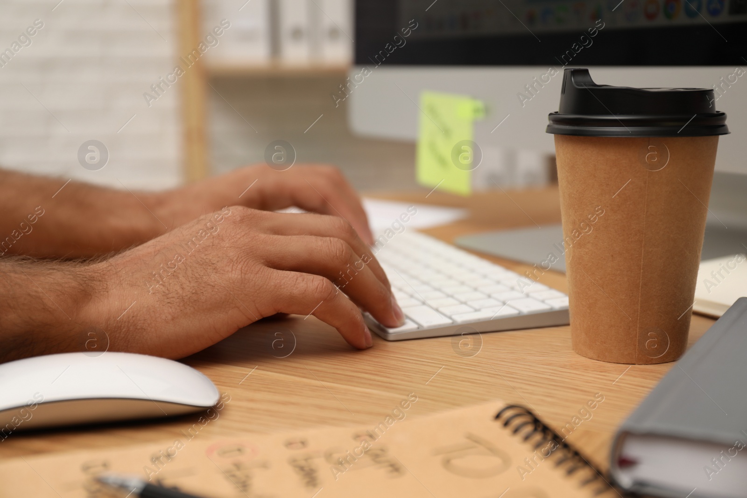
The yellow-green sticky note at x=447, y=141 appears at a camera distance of 78.3cm.
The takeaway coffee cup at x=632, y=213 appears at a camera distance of 46.7cm.
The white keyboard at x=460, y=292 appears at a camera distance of 57.1cm.
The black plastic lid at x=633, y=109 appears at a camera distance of 45.3cm.
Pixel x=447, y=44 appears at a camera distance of 80.8cm.
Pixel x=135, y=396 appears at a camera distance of 42.3cm.
